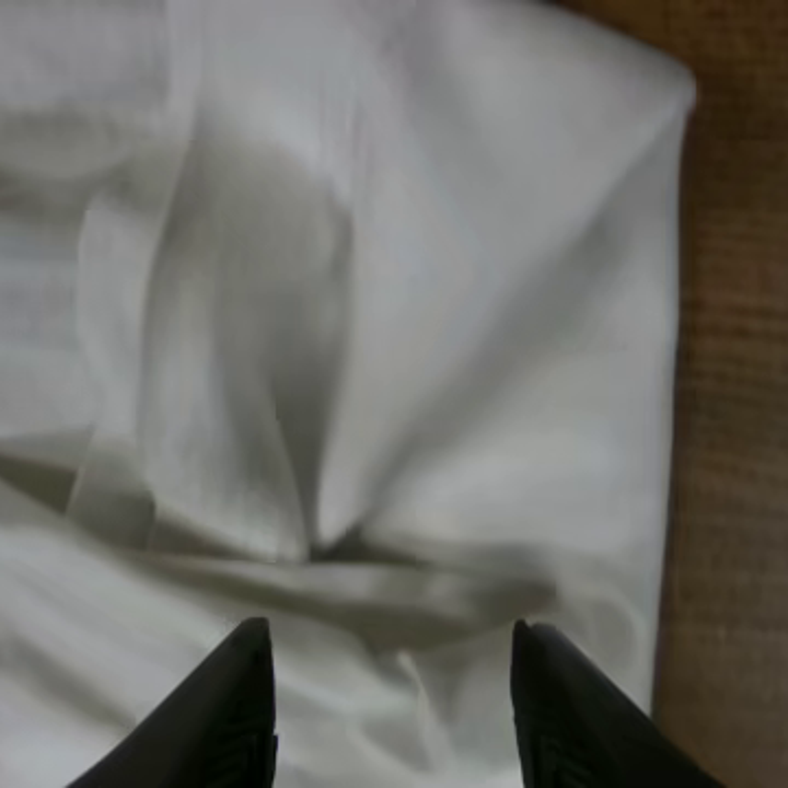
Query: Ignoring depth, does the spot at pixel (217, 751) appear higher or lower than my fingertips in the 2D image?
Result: Lower
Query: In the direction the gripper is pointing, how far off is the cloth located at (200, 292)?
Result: Roughly 40 millimeters
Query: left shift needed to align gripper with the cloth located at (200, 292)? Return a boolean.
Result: True
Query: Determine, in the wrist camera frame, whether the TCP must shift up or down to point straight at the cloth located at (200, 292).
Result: Up
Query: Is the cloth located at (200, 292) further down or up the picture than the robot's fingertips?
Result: Up
